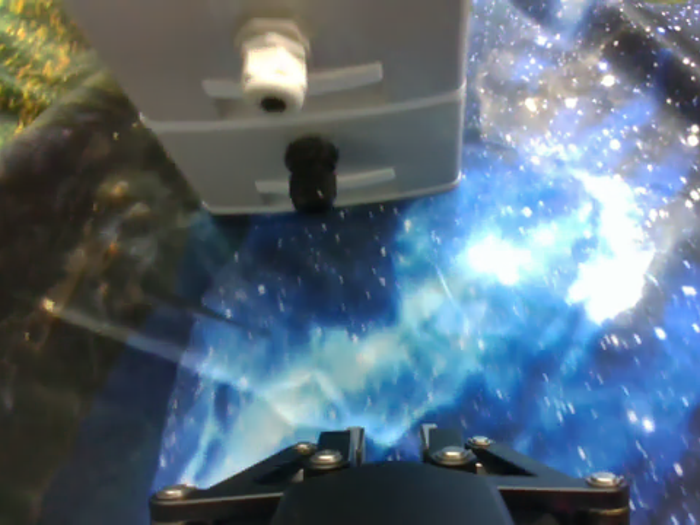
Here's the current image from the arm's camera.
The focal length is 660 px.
Is it the point at 118,171 or the point at 559,390 that's closer to the camera?
A. the point at 559,390
B. the point at 118,171
A

Could you check if the point at 263,360 is closer to the camera than 970mm?
A. No
B. Yes
B

Using depth, how far is the point at 506,82 from the point at 314,234?
A. 170mm
B. 305mm
A

what is distance of the point at 314,234 to the camera
A. 241mm
B. 423mm
C. 137mm
D. 78mm
B

What's the range from the camera to the point at 104,185?
A. 699mm
B. 450mm
C. 290mm
D. 1085mm
B

